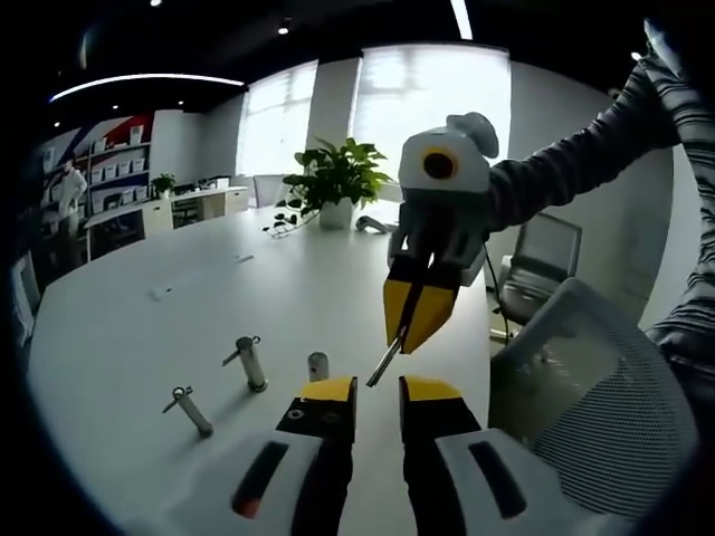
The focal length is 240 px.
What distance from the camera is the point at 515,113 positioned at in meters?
1.69

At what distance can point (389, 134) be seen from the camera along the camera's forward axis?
7.657 feet

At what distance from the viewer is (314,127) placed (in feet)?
8.46

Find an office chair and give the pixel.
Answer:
[592,380]

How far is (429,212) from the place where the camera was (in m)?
0.20

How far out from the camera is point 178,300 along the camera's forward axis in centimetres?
33.6

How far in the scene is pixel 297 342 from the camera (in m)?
0.31

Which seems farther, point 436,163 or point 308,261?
point 308,261

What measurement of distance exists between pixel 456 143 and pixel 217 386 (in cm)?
33.6

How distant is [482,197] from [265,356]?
0.985ft

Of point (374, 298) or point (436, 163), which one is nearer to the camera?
point (436, 163)

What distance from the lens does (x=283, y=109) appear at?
9.338 ft

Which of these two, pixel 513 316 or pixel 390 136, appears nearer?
pixel 513 316

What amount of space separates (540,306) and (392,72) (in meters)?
2.81

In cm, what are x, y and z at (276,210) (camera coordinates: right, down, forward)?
(-53.3, -34.6, 120.6)

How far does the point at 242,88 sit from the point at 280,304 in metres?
4.93

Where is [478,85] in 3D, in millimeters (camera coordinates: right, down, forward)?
(1132, -2003, 1739)

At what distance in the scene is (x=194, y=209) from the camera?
10.085 ft
